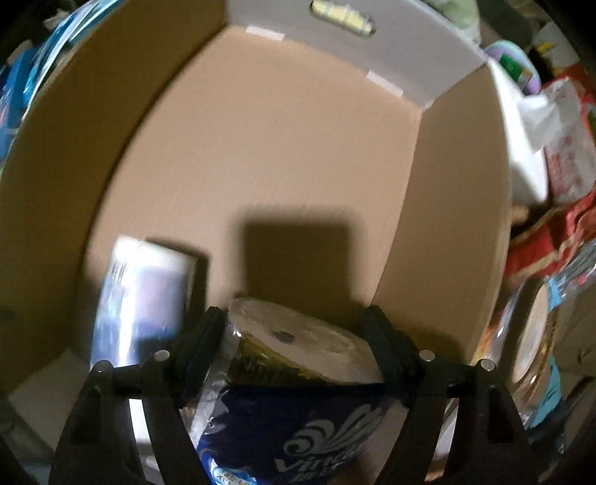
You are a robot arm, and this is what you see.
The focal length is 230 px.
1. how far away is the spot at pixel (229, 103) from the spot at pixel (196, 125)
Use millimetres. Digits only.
33
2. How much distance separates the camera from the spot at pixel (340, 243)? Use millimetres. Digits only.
171
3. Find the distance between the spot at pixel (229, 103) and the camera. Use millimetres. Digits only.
157
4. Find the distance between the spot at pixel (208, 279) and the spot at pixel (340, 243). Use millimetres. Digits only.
100
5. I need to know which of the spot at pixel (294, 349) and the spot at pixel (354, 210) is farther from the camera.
spot at pixel (354, 210)
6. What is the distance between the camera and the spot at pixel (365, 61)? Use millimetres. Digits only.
164
